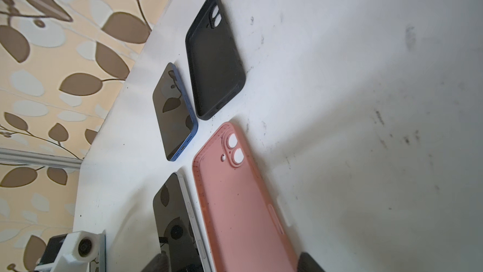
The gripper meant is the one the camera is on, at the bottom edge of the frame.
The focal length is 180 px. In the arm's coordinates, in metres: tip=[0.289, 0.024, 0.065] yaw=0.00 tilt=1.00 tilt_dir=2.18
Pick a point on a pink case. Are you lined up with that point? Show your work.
Pink case: pixel (255, 257)
Where the gripper would land if lowered vertically: (279, 250)
Error right in the image: about -0.022 m
Error up in the image: about -0.007 m
Image right, in the arm's axes = (cos(yaw), sin(yaw)) = (cos(0.00), sin(0.00)) = (1.000, 0.000)
Image up, in the arm's axes = (-sin(yaw), cos(yaw)) = (0.000, 1.000)
Move = error right * image right + error up * image up = -0.022 * (1.000, 0.000) + (-0.007) * (0.000, 1.000) = (-0.022, -0.007) m
Target = tip + move = (0.289, 0.024) + (-0.022, -0.007) = (0.267, 0.017) m
Distance to move = sqrt((-0.022)^2 + (-0.007)^2) = 0.023 m
Lined up (within 0.02 m)? 0.023 >= 0.02, so no
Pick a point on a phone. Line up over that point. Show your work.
Phone: pixel (174, 112)
Where the gripper would land if lowered vertically: (279, 250)
Error right in the image: about -0.144 m
Error up in the image: about 0.159 m
Image right, in the arm's axes = (cos(yaw), sin(yaw)) = (cos(0.00), sin(0.00)) = (1.000, 0.000)
Image up, in the arm's axes = (-sin(yaw), cos(yaw)) = (0.000, 1.000)
Move = error right * image right + error up * image up = -0.144 * (1.000, 0.000) + 0.159 * (0.000, 1.000) = (-0.144, 0.159) m
Target = tip + move = (0.289, 0.024) + (-0.144, 0.159) = (0.145, 0.183) m
Distance to move = sqrt((-0.144)^2 + 0.159^2) = 0.215 m
Lined up before the move (within 0.02 m)? 0.215 >= 0.02, so no
